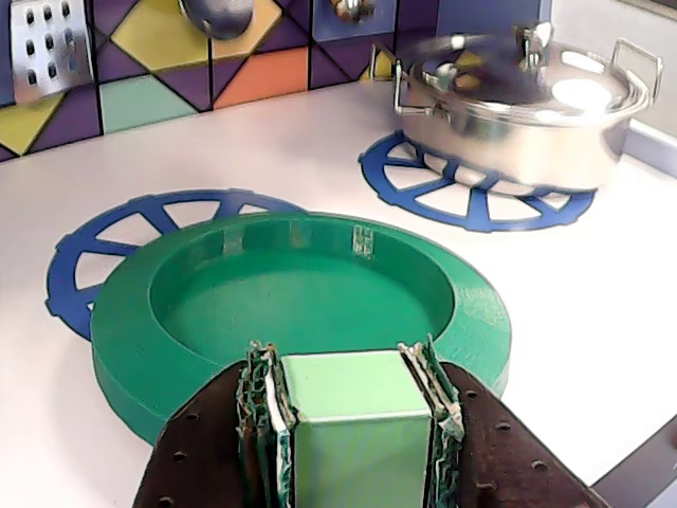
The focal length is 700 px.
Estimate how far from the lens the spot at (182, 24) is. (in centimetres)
About 36.3 centimetres.
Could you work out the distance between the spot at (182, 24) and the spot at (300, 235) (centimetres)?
About 17.9 centimetres.
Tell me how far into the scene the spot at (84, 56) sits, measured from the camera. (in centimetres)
About 33.3 centimetres.
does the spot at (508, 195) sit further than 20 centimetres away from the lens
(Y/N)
Y.
